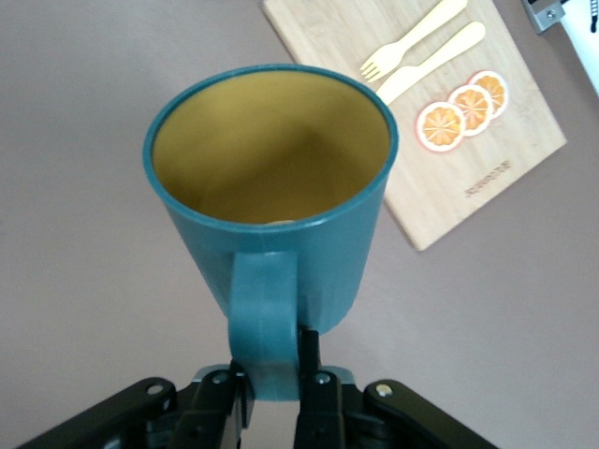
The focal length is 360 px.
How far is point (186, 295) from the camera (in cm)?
40.0
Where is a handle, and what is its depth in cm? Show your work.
Position in the image: (263, 298)
Edge pixels: (228, 327), (297, 326)
Apparent span = √((297 − 228)² + (327 − 326)²) = 69 px
Real span ≈ 1.9 cm
Depth = focal length × real span / apparent span = 360 × 1.9 / 69 = 9.9 cm
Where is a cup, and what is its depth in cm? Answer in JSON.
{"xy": [269, 158], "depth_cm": 16.8}
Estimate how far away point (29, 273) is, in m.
0.371
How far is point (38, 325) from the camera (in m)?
0.375
